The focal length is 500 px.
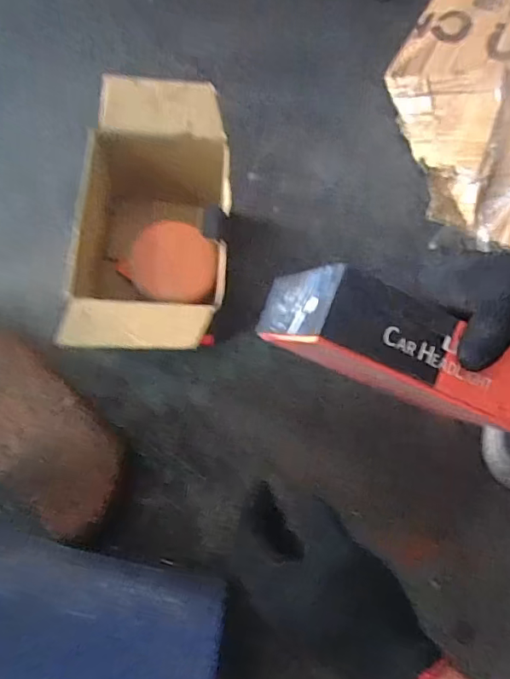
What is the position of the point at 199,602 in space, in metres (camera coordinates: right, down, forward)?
(-0.040, 0.191, 0.353)

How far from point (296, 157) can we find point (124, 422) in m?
0.408

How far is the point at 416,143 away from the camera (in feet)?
2.104

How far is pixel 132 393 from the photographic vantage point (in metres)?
0.561

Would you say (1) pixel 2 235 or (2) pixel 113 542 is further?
(1) pixel 2 235

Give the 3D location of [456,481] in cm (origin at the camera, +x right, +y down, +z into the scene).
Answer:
(21.6, 15.3, 53.1)

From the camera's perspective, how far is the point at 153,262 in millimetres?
552

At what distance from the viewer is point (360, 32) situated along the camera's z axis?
2.535ft

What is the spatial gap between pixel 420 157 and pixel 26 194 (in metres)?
0.511

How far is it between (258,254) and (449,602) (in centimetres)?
43.3

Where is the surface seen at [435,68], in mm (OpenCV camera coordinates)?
(226, -339, 637)

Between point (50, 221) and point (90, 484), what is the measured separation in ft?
1.141

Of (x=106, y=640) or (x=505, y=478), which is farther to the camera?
(x=505, y=478)

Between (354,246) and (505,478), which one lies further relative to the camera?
(354,246)

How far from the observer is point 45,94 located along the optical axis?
0.712 metres

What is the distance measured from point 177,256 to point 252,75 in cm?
32.5

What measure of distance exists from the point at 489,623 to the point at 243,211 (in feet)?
1.731

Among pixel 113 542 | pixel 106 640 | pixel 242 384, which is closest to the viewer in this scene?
pixel 106 640

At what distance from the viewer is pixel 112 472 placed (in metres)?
0.491

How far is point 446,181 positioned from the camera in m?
0.618

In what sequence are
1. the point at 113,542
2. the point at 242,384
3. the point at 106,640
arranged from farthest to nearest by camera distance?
the point at 242,384
the point at 113,542
the point at 106,640

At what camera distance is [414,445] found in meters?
0.544

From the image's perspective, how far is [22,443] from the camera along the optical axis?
492 mm
